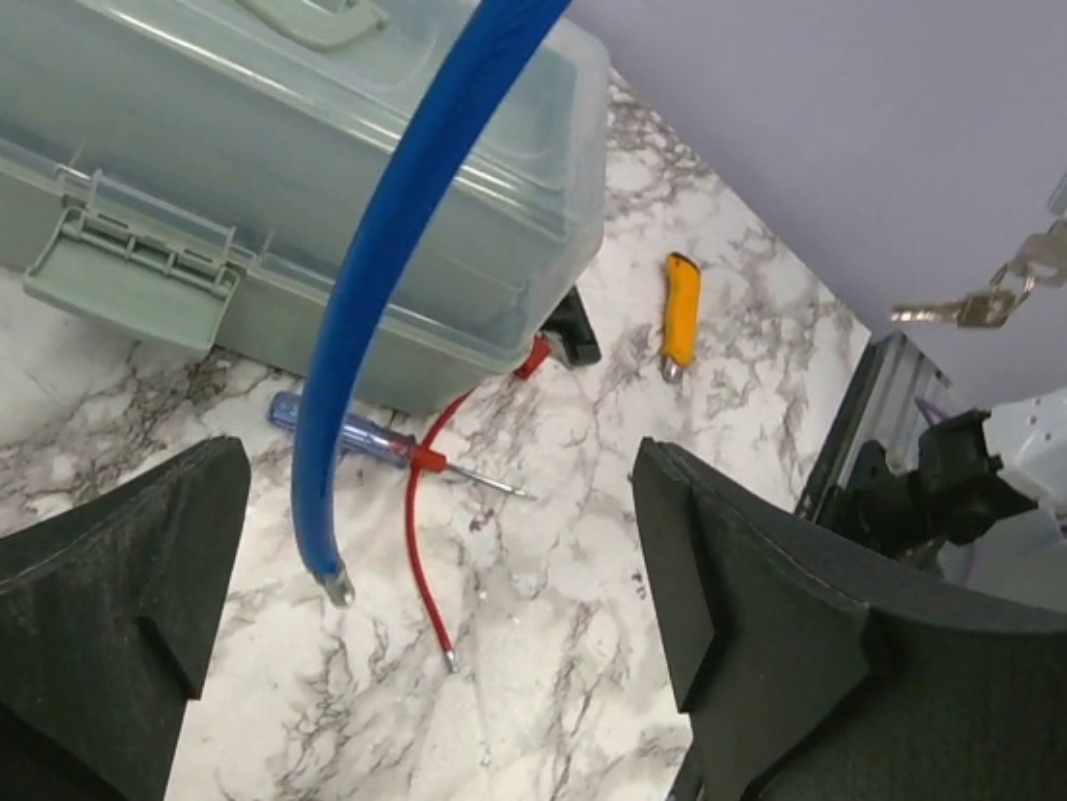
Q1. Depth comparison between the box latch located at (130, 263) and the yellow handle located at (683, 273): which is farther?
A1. The yellow handle is more distant.

